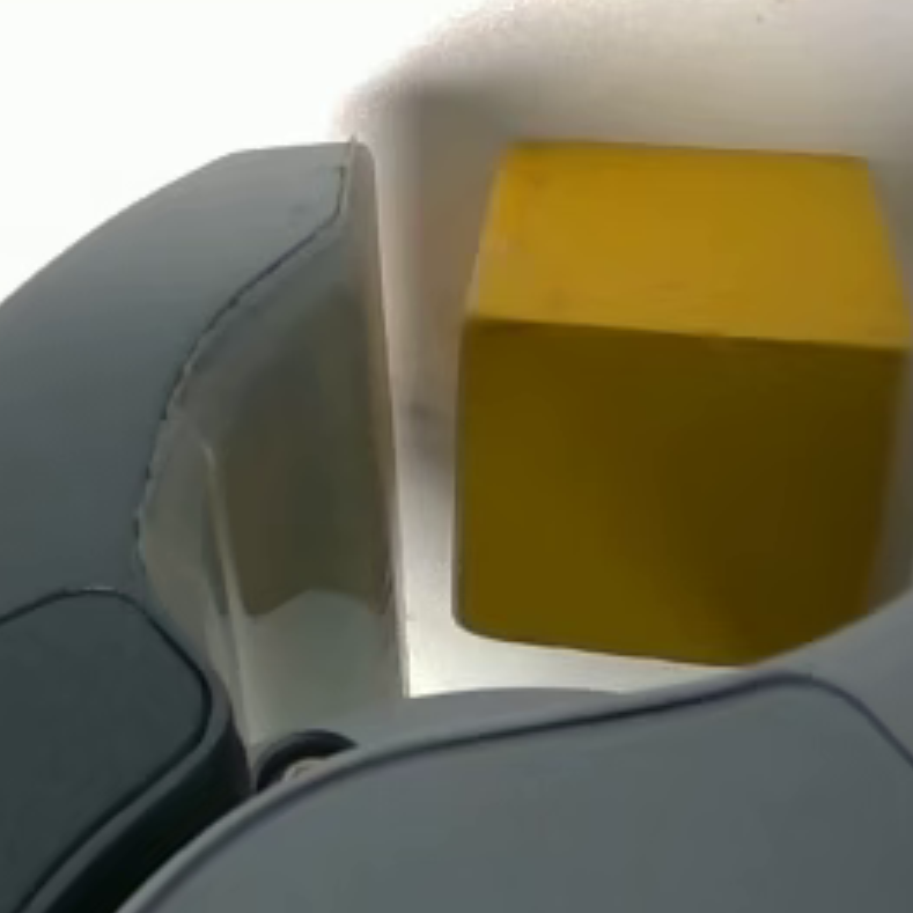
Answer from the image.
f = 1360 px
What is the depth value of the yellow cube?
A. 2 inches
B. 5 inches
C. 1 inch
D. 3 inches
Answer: B. 5 inches
